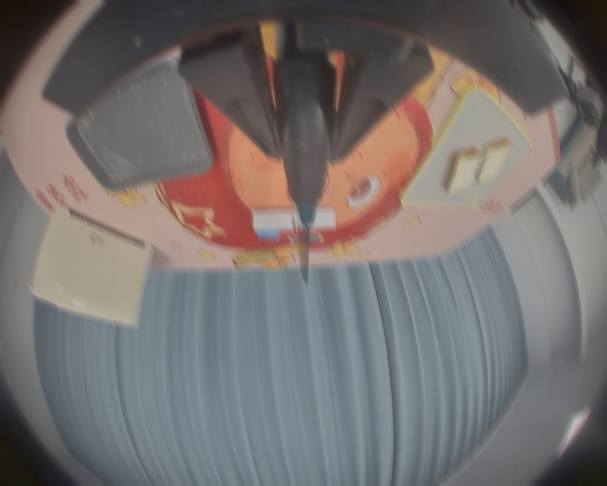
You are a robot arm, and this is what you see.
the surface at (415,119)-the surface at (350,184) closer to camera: surface at (415,119)
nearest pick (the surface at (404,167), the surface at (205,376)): surface at (404,167)
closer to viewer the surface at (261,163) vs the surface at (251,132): surface at (251,132)
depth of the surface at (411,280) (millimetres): 1070
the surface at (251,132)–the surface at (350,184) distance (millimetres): 160
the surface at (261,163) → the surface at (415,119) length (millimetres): 164
